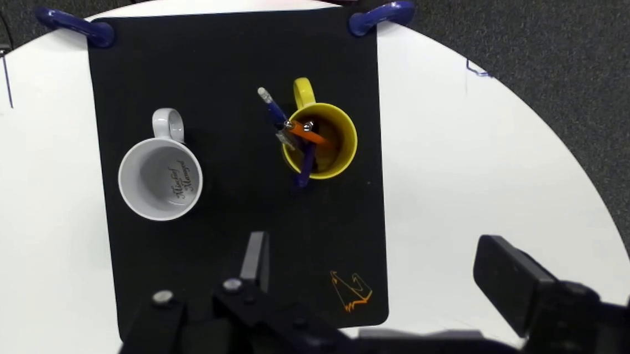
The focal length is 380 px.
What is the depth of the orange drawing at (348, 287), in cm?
52.4
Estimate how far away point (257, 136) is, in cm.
50.4
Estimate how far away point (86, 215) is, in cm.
50.0
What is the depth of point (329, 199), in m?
0.515
